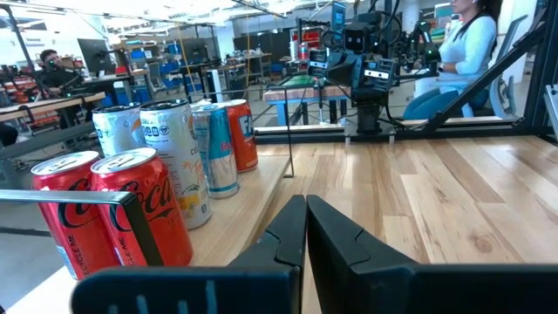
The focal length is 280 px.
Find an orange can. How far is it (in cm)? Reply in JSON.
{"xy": [239, 112], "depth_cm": 47.1}
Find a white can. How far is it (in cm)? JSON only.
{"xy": [167, 121], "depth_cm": 30.0}
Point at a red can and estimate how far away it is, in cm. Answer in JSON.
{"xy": [63, 174], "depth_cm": 24.2}
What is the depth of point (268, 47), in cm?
409.8
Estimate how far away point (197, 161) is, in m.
0.339
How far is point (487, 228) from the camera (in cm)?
36.1
